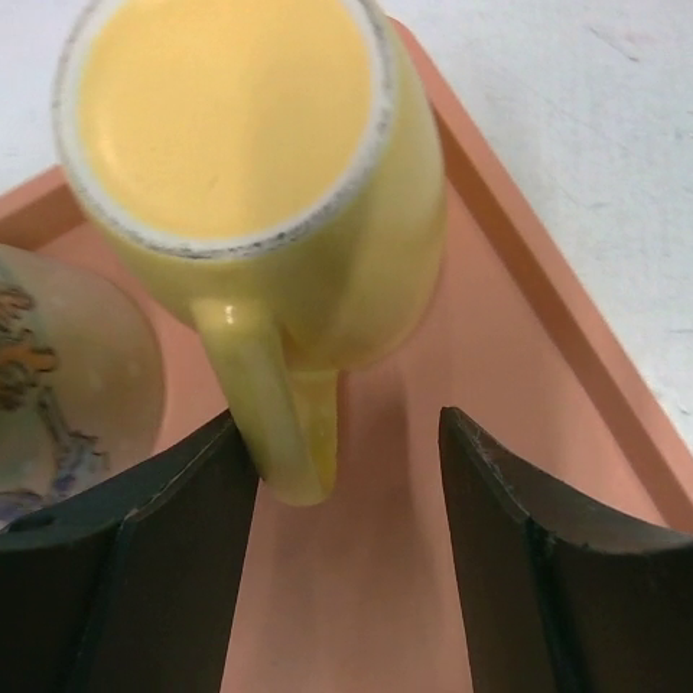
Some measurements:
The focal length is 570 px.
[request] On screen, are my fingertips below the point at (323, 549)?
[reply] no
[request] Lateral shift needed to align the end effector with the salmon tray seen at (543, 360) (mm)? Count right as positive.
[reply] 61
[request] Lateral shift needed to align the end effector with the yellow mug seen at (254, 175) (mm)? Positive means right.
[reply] -11
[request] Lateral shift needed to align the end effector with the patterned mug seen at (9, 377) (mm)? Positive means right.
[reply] -67
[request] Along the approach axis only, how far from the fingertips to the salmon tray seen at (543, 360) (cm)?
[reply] 3.2
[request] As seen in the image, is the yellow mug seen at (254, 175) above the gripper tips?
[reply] yes
